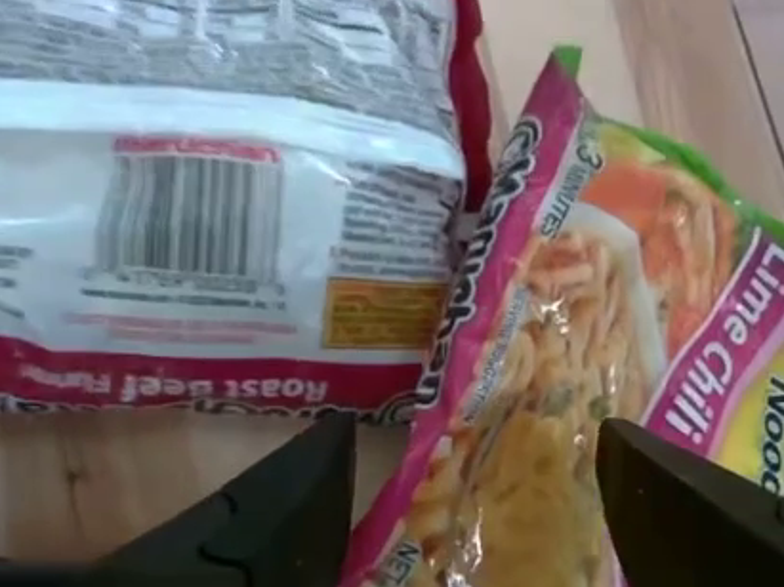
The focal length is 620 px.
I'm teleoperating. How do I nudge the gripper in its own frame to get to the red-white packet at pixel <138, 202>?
0.060 m to the left, 0.040 m up and 0.014 m forward.
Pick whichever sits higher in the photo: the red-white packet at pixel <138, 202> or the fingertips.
The red-white packet at pixel <138, 202>.
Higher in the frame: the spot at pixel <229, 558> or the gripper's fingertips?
The gripper's fingertips.
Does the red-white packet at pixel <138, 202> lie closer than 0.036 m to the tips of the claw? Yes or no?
No.
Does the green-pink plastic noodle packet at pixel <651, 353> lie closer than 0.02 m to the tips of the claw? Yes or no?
No.
